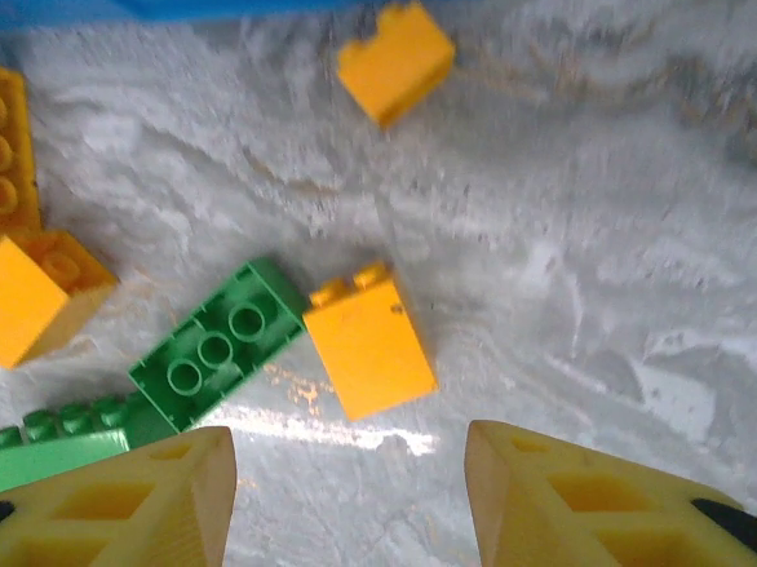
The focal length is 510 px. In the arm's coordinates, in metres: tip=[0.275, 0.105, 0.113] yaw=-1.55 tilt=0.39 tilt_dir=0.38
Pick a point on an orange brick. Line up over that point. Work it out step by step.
Orange brick: pixel (370, 341)
Where the gripper would land: (381, 353)
Offset right in the image ≈ -0.003 m
Offset up in the image ≈ 0.003 m
Image right, in the arm's axes = (cos(yaw), sin(yaw)) = (cos(-1.55), sin(-1.55)) = (0.021, -1.000)
Image up, in the arm's axes = (-sin(yaw), cos(yaw)) = (1.000, 0.021)
Move = offset right × image right + offset up × image up = -0.003 × (0.021, -1.000) + 0.003 × (1.000, 0.021) = (0.003, 0.003) m
Goal = tip + move = (0.275, 0.105) + (0.003, 0.003) = (0.278, 0.108) m
Length of the move = √(0.003² + 0.003²) = 0.004 m
Lined up before the move (within 0.02 m)? 0.004 < 0.02, so yes
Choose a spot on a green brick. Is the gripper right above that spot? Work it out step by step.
Green brick: pixel (217, 341)
Where the gripper would land: (381, 353)
Offset right in the image ≈ -0.062 m
Offset up in the image ≈ -0.002 m
Image right, in the arm's axes = (cos(yaw), sin(yaw)) = (cos(-1.55), sin(-1.55)) = (0.021, -1.000)
Image up, in the arm's axes = (-sin(yaw), cos(yaw)) = (1.000, 0.021)
Move = offset right × image right + offset up × image up = -0.062 × (0.021, -1.000) + (-0.002) × (1.000, 0.021) = (-0.003, 0.062) m
Goal = tip + move = (0.275, 0.105) + (-0.003, 0.062) = (0.272, 0.167) m
Length of the move = √((-0.003)² + 0.062²) = 0.062 m
Lined up (within 0.02 m)? 0.062 ≥ 0.02, so no
